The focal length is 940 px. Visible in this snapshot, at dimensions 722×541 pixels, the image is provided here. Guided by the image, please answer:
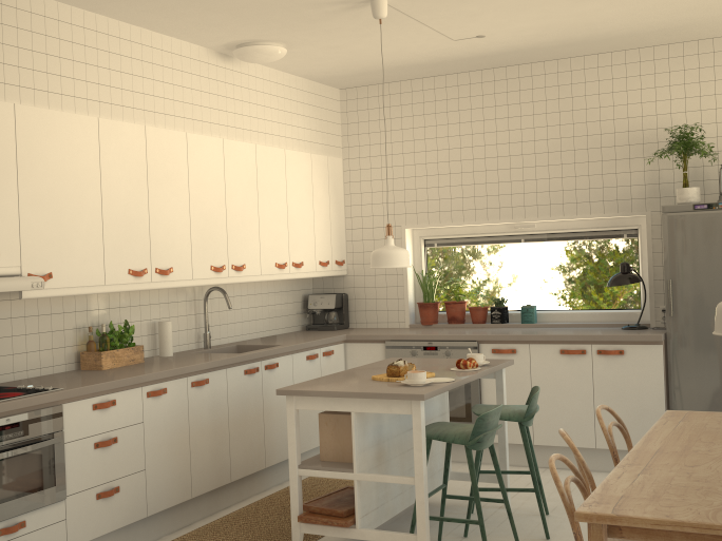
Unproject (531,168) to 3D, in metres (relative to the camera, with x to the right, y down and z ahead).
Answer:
(1.26, -0.76, 7.01)

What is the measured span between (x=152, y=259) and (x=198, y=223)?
1.73 ft

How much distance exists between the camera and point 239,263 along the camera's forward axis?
6.24 meters

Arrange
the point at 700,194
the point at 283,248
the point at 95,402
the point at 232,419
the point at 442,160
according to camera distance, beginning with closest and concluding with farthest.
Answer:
the point at 95,402 < the point at 232,419 < the point at 700,194 < the point at 283,248 < the point at 442,160

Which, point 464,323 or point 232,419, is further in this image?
point 464,323

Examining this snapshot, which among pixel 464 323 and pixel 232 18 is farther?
pixel 464 323

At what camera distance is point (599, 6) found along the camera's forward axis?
5.47 metres

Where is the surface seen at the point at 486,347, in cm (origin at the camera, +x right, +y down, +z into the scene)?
(88, 54, 663)

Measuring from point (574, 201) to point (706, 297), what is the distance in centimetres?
126

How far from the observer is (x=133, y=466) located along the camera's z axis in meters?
4.86

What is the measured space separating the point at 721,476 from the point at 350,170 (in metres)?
5.01

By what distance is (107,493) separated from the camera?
465 centimetres

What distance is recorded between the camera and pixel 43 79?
15.4 ft

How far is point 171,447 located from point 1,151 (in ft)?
6.08

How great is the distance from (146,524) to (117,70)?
252cm

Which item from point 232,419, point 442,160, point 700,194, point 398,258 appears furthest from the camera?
point 442,160

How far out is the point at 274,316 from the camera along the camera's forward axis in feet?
23.9

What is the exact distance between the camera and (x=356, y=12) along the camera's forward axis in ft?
17.4

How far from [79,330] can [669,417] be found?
126 inches

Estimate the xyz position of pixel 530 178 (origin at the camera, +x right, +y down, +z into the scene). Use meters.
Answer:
(1.26, -0.68, 7.02)

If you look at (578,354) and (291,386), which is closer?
(291,386)

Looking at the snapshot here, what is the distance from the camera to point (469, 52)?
6514 millimetres

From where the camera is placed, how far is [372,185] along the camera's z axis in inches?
299
